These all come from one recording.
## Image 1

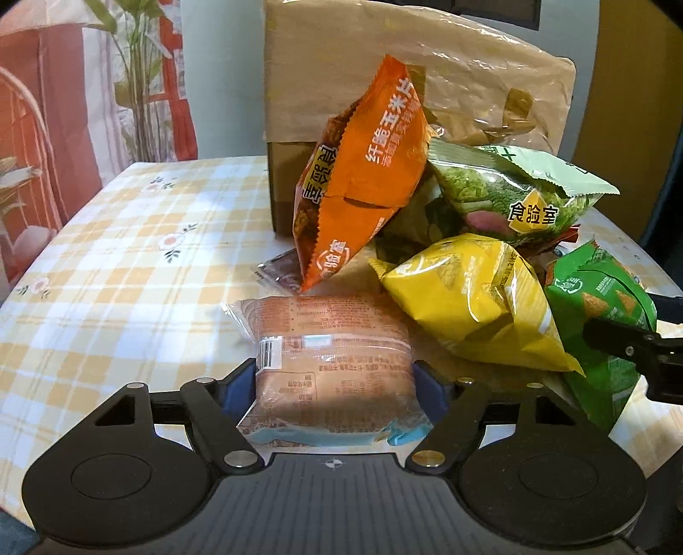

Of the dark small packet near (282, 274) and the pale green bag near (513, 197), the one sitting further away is the dark small packet.
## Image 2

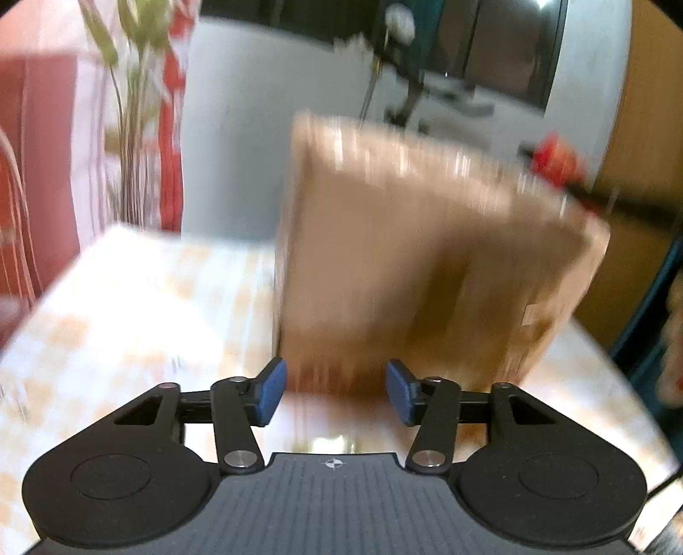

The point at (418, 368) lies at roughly 24.7 cm from the camera.
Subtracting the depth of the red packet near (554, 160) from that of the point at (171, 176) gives 52.0 cm.
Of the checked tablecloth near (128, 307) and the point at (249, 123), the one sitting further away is the point at (249, 123).
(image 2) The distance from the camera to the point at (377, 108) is 148.0 cm.
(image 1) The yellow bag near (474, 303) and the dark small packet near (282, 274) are 15.1 cm apart.
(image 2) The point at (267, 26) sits 93.8 cm from the camera.
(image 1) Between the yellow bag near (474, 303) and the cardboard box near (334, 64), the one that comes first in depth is the yellow bag.
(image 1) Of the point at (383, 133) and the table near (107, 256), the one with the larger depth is the table near (107, 256).
